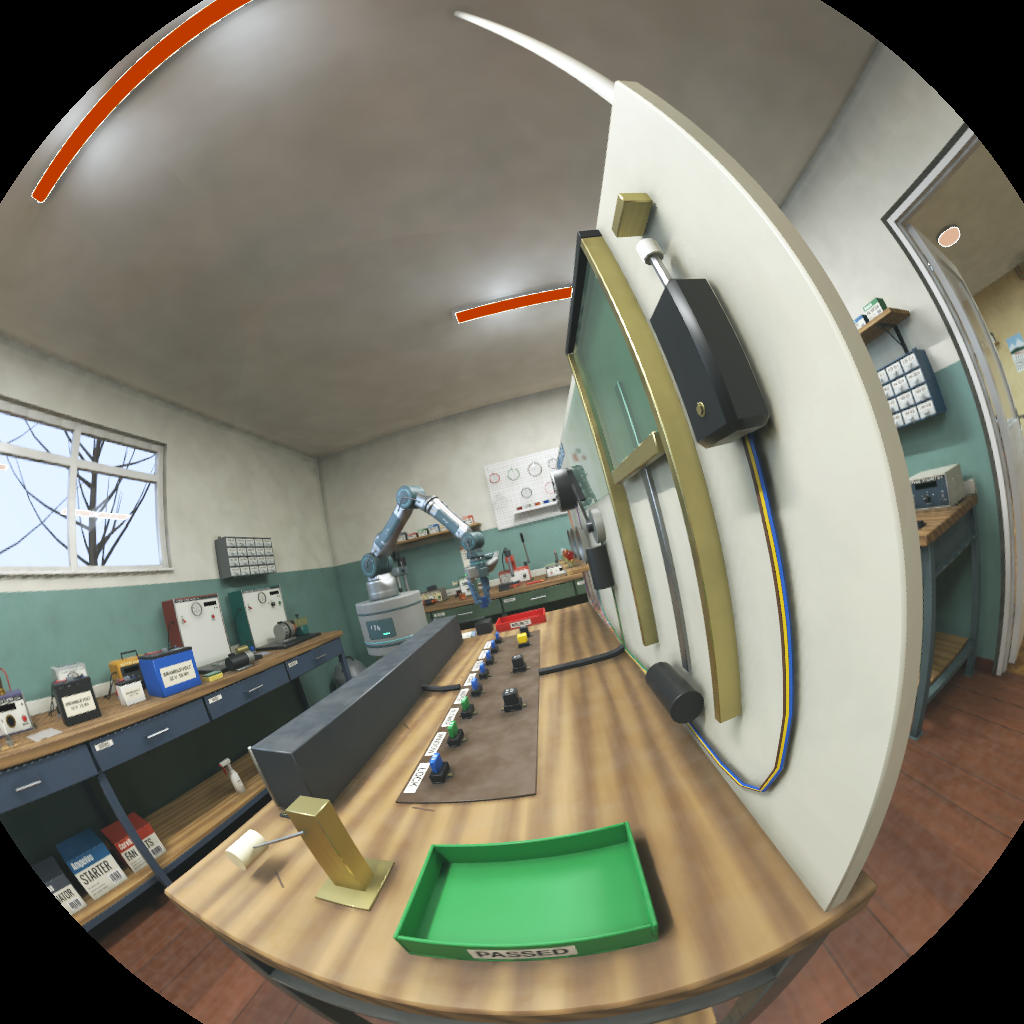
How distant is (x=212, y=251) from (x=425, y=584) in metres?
3.132

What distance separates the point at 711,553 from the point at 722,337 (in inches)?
6.57

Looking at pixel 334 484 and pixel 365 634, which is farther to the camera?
pixel 334 484

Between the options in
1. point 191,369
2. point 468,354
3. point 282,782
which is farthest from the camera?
point 468,354

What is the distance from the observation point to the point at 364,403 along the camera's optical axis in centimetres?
271.9

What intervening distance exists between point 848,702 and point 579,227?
1971mm

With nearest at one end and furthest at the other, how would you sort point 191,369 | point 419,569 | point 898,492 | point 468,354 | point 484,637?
point 898,492
point 484,637
point 191,369
point 468,354
point 419,569

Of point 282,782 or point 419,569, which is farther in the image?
point 419,569

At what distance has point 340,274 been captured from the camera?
131.9cm

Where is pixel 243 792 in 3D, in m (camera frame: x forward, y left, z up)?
(1.054, 1.356, -1.417)

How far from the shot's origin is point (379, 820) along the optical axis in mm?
329

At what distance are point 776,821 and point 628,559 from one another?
403 millimetres

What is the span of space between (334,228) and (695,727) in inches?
73.91

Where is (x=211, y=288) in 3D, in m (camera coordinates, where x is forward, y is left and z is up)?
(1.008, 1.375, 1.023)

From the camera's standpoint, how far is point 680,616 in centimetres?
37.3

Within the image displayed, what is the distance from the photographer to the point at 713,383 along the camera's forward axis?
0.533ft

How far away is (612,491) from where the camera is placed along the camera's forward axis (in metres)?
0.523

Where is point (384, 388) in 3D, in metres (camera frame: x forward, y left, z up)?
(2.584, 0.996, 0.965)

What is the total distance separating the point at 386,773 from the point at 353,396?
2.690 m

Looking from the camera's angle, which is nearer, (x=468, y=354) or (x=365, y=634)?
(x=365, y=634)

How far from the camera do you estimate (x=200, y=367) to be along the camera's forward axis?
1.456 m

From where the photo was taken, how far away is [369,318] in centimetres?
172.6

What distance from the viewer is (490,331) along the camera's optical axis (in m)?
2.206
